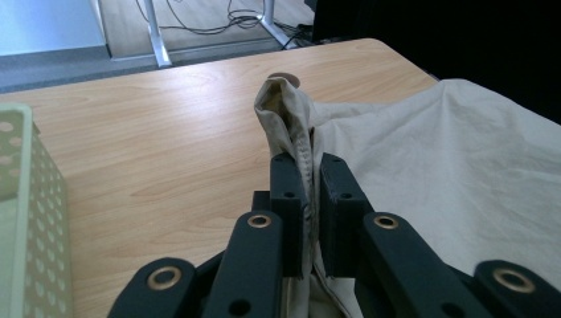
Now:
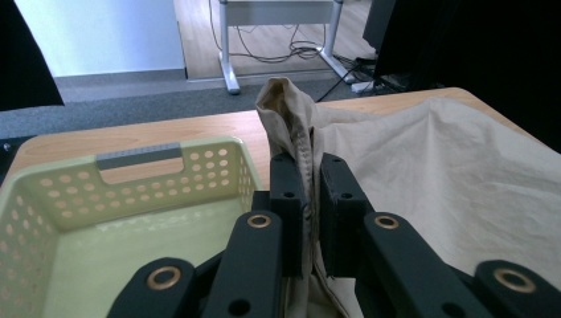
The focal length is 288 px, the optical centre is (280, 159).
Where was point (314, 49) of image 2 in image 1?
[254, 18]
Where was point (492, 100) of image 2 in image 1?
[429, 58]
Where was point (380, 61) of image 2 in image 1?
[317, 24]
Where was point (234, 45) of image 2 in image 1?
[166, 18]
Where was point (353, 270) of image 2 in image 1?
on the gripper
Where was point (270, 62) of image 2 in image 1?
[207, 34]
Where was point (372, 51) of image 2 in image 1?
[315, 16]
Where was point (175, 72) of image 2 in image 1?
[94, 50]
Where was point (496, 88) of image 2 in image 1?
[431, 45]
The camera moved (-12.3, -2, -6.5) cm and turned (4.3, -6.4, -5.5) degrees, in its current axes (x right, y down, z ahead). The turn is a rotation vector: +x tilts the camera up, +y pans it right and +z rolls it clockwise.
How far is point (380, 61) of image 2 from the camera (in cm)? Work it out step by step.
Match in image 1: (317, 24)
Lens distortion: small
With the camera's turn undone = (317, 24) rotated by (-4.3, 6.4, 5.5) degrees = (360, 52)
Disparity in x = 360 − 380 = -20 px
Pixels from centre = 360 − 280 = 80 px
Depth = (focal length × move right − pixels from centre × move ahead) / disparity = (288 × (-12.3) − 80 × (-6.5)) / (-20) = (-3542.4 − (-520)) / (-20) = -3022.4 / (-20) = 151.1 cm
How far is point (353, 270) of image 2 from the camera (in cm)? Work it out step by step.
Match in image 1: it moves with the camera, so can't triangulate
Depth ≈ 8.1 cm
